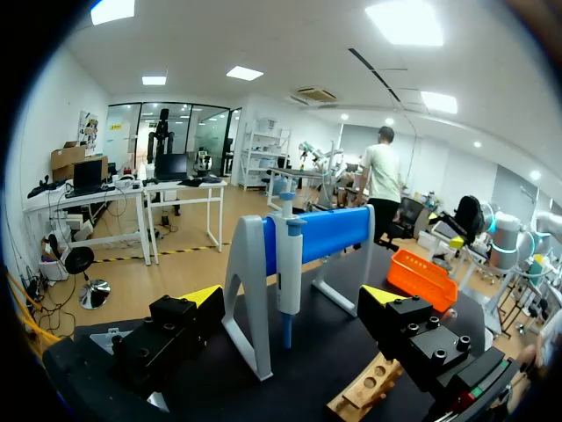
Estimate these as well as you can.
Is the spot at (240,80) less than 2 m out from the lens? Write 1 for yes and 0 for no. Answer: 0
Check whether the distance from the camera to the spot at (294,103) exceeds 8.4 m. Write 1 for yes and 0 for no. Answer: 0
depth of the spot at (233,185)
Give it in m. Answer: 4.69 m
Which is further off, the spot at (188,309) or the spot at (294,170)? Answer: the spot at (294,170)
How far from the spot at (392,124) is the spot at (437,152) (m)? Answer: 1.47 m
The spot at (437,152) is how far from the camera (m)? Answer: 3.56 m
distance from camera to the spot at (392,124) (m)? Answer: 3.97 m
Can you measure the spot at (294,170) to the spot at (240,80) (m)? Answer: 2.40 m
